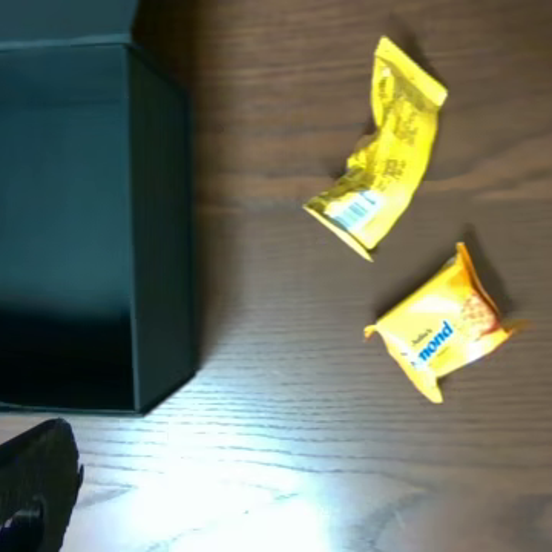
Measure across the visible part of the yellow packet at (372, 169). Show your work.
Physical size ≈ 10.6 cm
Endpoints: (341, 239), (419, 69)
Size in the image = √((419 - 341)² + (239 - 69)²) = 187 px
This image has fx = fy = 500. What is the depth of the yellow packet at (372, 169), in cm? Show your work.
Distance from the camera = focal length · physical size / size in the image = 500 · 10.6 / 187 = 28.3 cm
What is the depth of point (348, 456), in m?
0.314
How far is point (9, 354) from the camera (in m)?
0.331
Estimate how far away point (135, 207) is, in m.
0.240
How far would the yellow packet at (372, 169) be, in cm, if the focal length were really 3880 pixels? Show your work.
Distance from the camera = focal length · physical size / size in the image = 3880 · 10.6 / 187 = 219.9 cm
